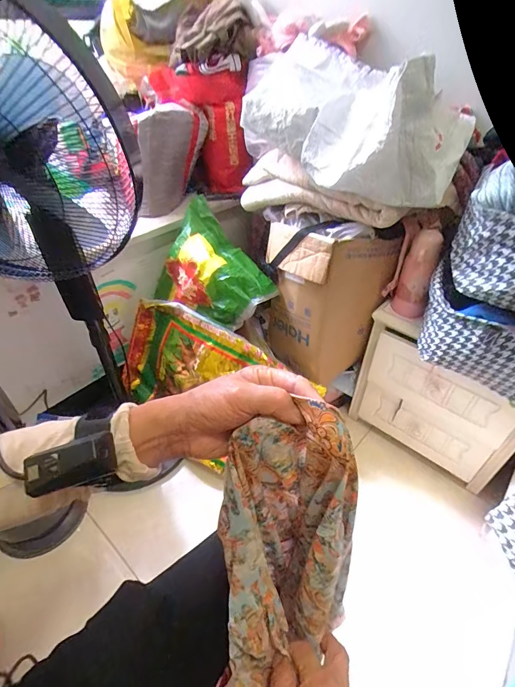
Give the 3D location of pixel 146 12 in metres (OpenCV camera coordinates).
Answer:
(-0.428, -1.280, 1.414)

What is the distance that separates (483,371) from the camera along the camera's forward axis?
2.487 ft

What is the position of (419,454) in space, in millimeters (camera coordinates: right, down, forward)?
(534, 364, 1203)

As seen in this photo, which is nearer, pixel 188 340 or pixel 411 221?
pixel 411 221

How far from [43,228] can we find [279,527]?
0.681m

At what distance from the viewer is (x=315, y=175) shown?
0.871 meters

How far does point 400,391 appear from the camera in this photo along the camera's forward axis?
1056mm

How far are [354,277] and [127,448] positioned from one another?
0.755 meters

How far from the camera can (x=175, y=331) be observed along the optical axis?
1.133 metres

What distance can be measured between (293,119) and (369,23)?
478 millimetres

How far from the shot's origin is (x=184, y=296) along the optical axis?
1.130 metres

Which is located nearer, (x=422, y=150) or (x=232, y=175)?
(x=422, y=150)

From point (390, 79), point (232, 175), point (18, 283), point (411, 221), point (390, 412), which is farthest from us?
point (232, 175)

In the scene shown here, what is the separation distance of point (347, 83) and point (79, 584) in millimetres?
1442

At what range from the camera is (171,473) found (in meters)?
1.132

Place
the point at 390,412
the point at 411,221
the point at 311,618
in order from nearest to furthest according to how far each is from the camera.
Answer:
the point at 311,618 → the point at 411,221 → the point at 390,412

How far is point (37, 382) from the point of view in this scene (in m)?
1.256

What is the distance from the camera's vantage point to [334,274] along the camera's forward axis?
930mm

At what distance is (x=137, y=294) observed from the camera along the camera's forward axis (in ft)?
3.994

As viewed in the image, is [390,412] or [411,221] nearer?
[411,221]

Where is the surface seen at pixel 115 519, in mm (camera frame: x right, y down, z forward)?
(-416, 514, 1069)

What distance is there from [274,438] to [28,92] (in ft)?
1.453

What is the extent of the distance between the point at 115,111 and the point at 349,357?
84.0 centimetres
